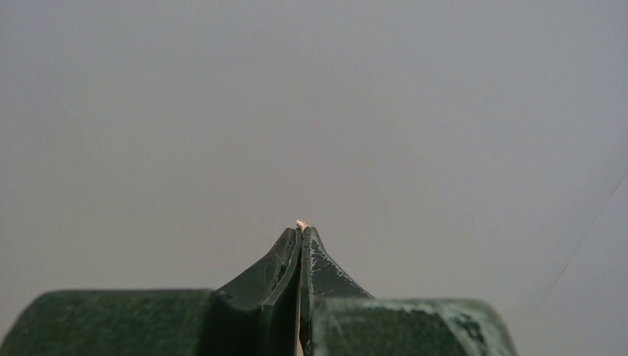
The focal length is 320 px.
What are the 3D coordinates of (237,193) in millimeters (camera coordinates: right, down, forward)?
(-86, 13, 337)

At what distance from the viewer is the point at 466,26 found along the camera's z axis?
33.2 centimetres

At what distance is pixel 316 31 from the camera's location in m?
0.294

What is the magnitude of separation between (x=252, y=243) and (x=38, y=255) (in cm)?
20.7

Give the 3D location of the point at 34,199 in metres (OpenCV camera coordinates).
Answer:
(-0.258, 0.017, 0.287)

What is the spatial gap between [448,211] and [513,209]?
118 mm

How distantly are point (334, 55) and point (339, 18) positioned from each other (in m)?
0.033

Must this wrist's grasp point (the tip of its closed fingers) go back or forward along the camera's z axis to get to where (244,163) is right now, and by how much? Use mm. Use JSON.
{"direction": "forward", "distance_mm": 177}

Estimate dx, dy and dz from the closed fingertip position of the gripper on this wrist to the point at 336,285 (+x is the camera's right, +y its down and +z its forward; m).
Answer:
(0.012, 0.003, -0.067)

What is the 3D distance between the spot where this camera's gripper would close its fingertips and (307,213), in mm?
223

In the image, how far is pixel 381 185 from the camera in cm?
38.4

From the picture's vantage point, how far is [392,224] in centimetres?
41.4

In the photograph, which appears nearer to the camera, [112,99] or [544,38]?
[112,99]

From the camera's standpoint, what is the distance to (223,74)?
287mm

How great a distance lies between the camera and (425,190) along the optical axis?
406mm

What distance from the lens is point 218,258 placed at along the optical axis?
0.363 metres

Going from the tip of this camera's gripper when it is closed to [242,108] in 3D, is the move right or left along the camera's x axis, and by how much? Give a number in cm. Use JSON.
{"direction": "left", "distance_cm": 6.5}

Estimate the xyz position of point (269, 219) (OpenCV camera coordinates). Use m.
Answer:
(-0.056, 0.043, 0.360)

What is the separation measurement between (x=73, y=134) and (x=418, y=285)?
460mm

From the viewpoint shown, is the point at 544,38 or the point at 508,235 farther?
the point at 508,235

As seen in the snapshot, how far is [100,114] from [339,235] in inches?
10.91

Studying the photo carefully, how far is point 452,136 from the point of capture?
0.383m

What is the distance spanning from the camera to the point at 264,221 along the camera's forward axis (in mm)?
360

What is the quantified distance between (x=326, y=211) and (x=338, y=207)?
0.015 metres

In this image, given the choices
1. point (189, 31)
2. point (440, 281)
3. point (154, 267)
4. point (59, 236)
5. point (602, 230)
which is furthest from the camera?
point (602, 230)

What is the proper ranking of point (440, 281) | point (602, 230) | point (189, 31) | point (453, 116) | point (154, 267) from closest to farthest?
point (189, 31), point (154, 267), point (453, 116), point (440, 281), point (602, 230)

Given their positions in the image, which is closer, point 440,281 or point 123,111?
point 123,111
